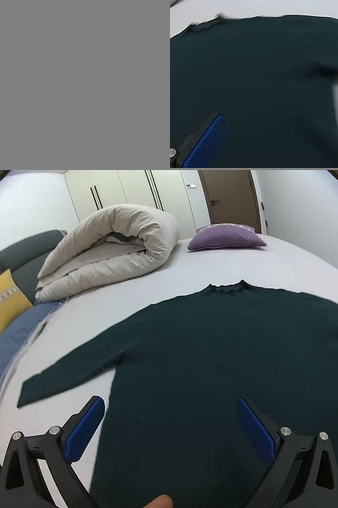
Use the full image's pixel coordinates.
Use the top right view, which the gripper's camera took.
Given 100 millimetres, is the sweater at (232, 81) nearer the camera than that? (yes/no) no
What distance separates the point at (315, 87) from the camera? Answer in mm. Digits only. 216
Can you tell me whether the point at (239, 163) or the point at (274, 27) is closer to the camera? point at (239, 163)
Which would the camera see as farther away: the point at (245, 68) or the point at (293, 94)? point at (245, 68)
how far apart the sweater at (232, 81) and the point at (239, 163)
Answer in mm. Digits only. 125
What's the distance to the point at (274, 62) from the camera position? Answer in mm. Digits only. 266
